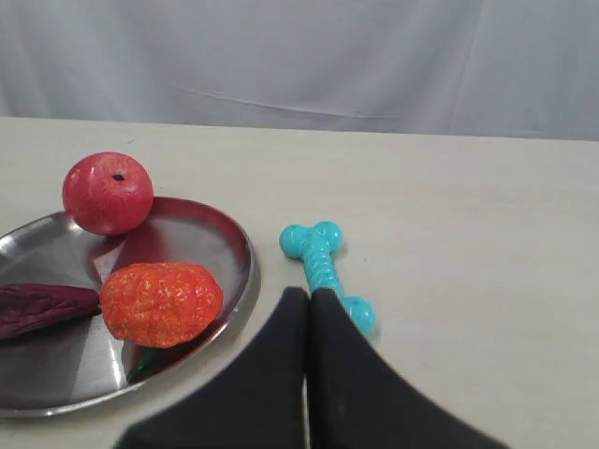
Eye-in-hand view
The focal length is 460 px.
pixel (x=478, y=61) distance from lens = 35.5 inches
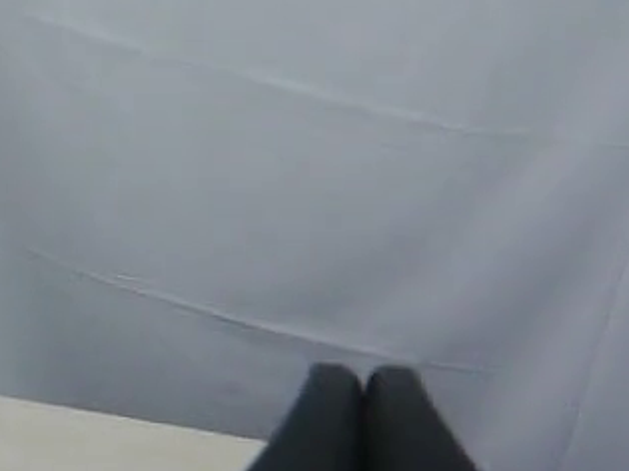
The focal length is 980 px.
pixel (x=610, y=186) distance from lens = 35.3 inches
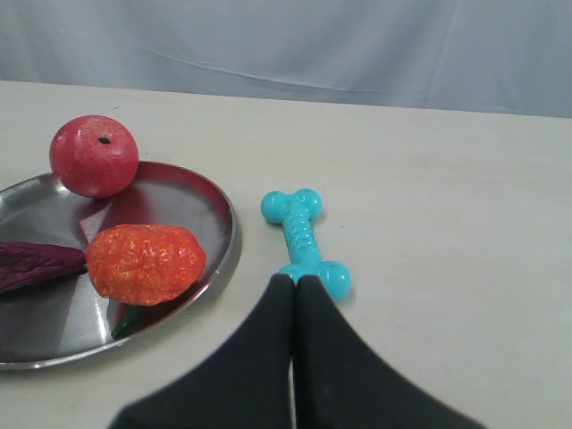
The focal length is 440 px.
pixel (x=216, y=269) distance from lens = 14.4 inches
